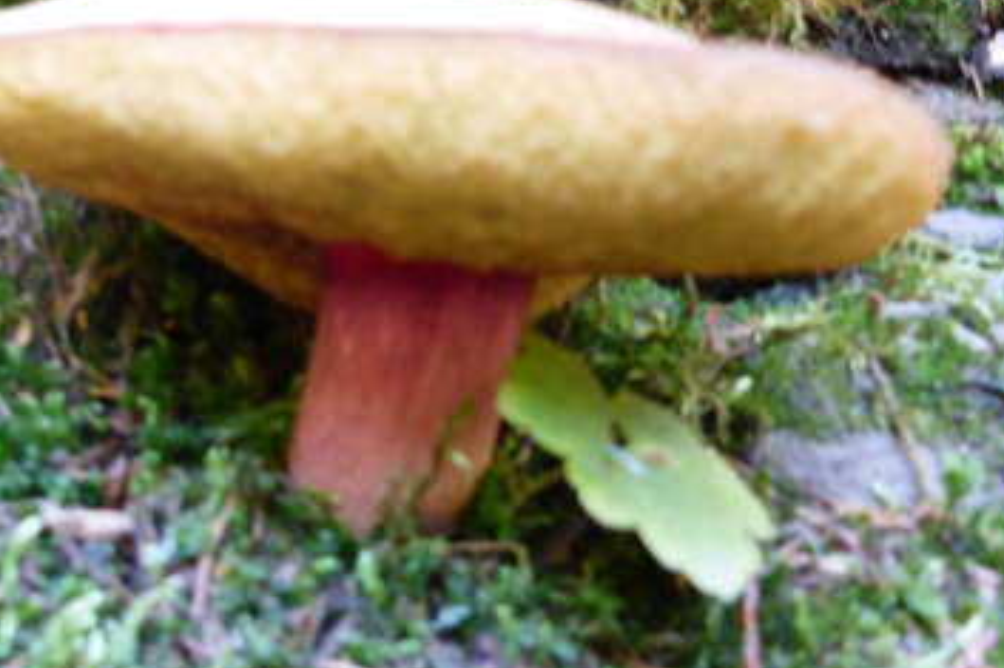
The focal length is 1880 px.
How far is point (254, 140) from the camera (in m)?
0.165
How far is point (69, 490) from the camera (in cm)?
20.1
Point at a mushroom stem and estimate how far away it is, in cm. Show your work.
Pixel: (405, 385)
Opposite edges: (362, 532), (436, 262)
Apparent size = sqrt((436 - 362)^2 + (532 - 262)^2) = 280 px
True size: about 3.0 cm
Distance from the camera = focal length * true size / apparent size = 1880 * 3.0 / 280 = 20.1 cm
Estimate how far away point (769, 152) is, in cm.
16.4
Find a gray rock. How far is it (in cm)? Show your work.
Pixel: (846, 467)
Opposite edges: (752, 453), (934, 478)
Apparent size = sqrt((934 - 752)^2 + (478 - 453)^2) = 184 px
True size: about 2.2 cm
Distance from the camera = focal length * true size / apparent size = 1880 * 2.2 / 184 = 22.5 cm
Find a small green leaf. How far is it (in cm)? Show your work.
Pixel: (641, 470)
Opposite edges: (516, 365), (757, 569)
Apparent size = sqrt((757 - 516)^2 + (569 - 365)^2) = 316 px
True size: about 3.3 cm
Distance from the camera = focal length * true size / apparent size = 1880 * 3.3 / 316 = 19.6 cm
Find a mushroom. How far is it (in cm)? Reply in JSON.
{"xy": [430, 169], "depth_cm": 16.4}
